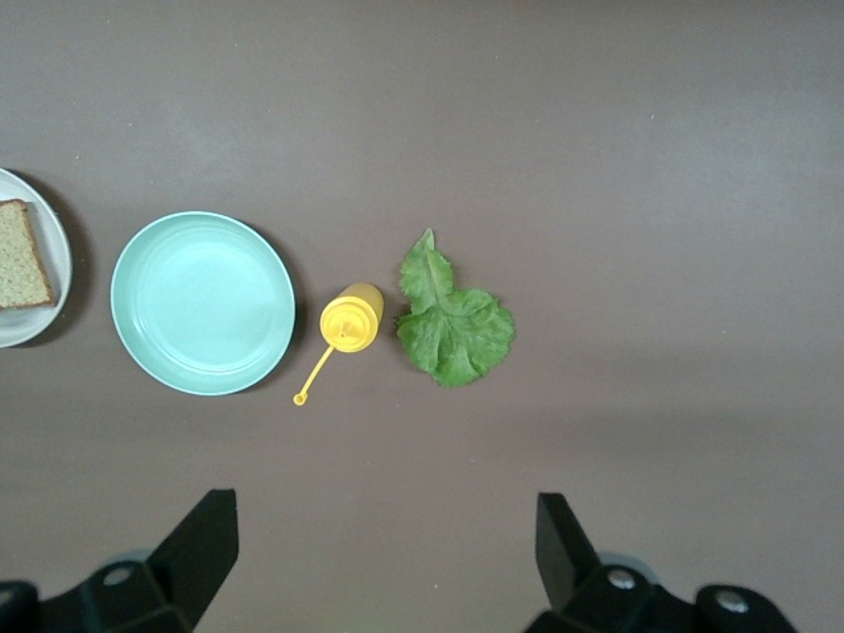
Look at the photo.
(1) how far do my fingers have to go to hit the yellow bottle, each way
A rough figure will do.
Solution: 5 cm left, then 3 cm up, then 25 cm forward
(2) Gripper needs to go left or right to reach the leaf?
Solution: right
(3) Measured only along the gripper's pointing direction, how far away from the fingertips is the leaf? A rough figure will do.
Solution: 39 cm
